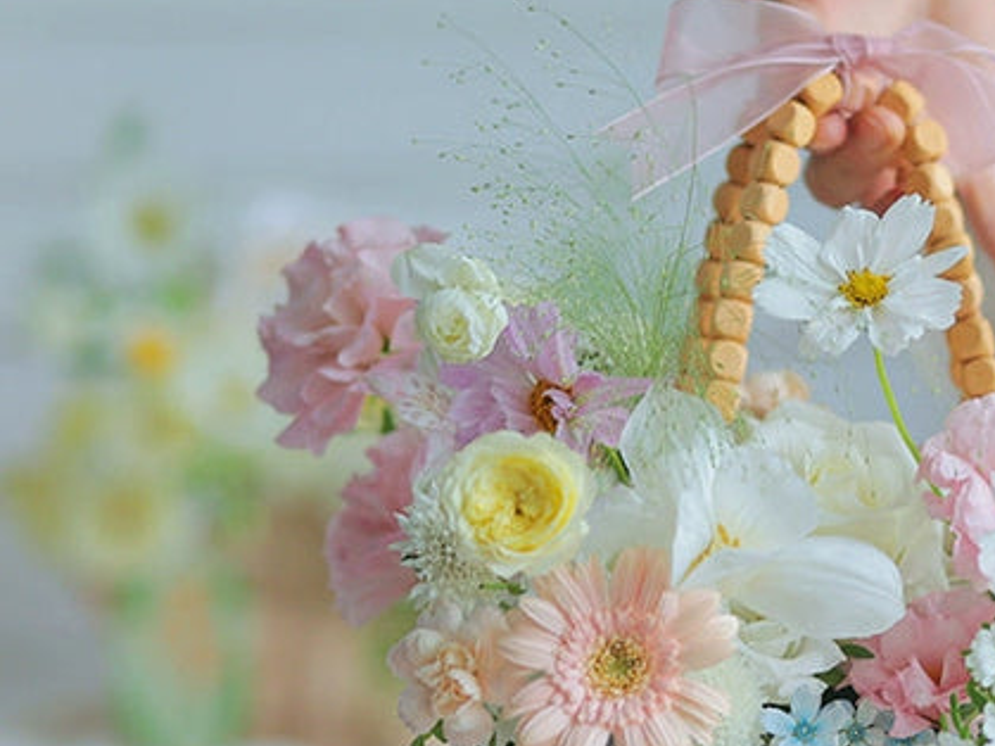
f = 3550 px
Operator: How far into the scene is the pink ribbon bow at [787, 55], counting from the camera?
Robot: 109.1 cm
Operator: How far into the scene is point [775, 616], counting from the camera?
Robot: 98.8 cm
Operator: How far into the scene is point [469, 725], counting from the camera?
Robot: 99.0 cm
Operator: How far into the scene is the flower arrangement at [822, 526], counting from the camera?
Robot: 101.6 cm
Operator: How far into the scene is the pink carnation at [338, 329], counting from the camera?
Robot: 110.8 cm
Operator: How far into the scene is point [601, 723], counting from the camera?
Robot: 97.4 cm
